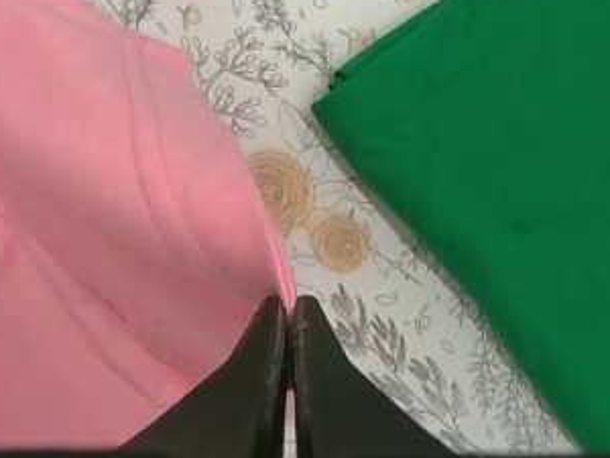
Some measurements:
the point at 167,21 distance to camera: 36.6 cm
deeper object, the point at 230,452 vs the point at 556,255: the point at 556,255
the point at 556,255 to the point at 584,281 dist: 2.0 cm
the point at 466,51 z-depth: 38.0 cm
the point at 269,98 observed depth: 37.7 cm
distance camera to the point at 318,184: 37.9 cm
